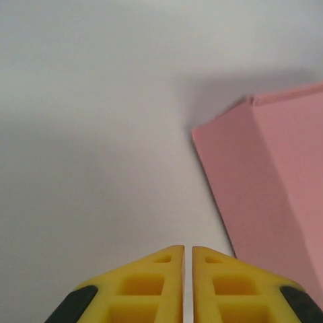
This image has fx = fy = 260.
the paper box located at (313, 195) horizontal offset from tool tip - Right by 6 cm
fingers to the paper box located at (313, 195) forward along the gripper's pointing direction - 4 cm
